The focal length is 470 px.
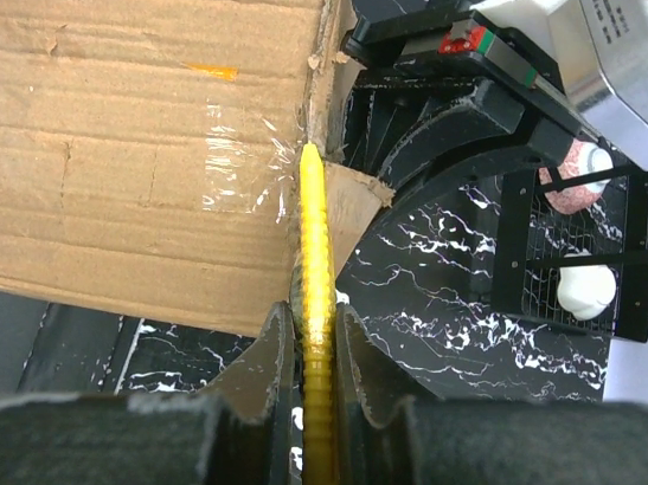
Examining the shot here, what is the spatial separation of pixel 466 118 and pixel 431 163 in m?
0.043

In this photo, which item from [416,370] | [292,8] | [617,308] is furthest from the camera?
[617,308]

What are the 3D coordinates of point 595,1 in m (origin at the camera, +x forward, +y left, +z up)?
(0.115, -0.068, 0.060)

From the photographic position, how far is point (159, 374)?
0.420 m

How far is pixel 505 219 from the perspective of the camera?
23.96 inches

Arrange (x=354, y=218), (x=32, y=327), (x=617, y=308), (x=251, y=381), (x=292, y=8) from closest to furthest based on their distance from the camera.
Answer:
(x=251, y=381) < (x=292, y=8) < (x=354, y=218) < (x=32, y=327) < (x=617, y=308)

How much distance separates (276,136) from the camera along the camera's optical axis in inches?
6.80

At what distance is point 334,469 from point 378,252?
17.85 inches

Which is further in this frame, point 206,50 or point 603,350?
point 603,350

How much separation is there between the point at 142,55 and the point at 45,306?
294 millimetres

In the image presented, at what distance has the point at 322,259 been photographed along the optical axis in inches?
5.42

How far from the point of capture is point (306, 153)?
15.3 centimetres

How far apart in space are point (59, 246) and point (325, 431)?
137 millimetres

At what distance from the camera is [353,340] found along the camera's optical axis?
0.106 meters

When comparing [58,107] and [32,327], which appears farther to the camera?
[32,327]

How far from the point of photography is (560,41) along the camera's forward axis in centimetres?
12.3

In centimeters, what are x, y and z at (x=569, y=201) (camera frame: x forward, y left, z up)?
(64.4, -34.2, 5.7)

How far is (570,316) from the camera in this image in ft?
2.215

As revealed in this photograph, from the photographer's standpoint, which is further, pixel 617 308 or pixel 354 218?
pixel 617 308

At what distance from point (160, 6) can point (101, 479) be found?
0.171m

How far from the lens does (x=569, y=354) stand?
27.50 inches

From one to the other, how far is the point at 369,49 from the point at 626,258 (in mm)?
390

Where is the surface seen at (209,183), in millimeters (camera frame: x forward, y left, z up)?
(177, 44, 22)
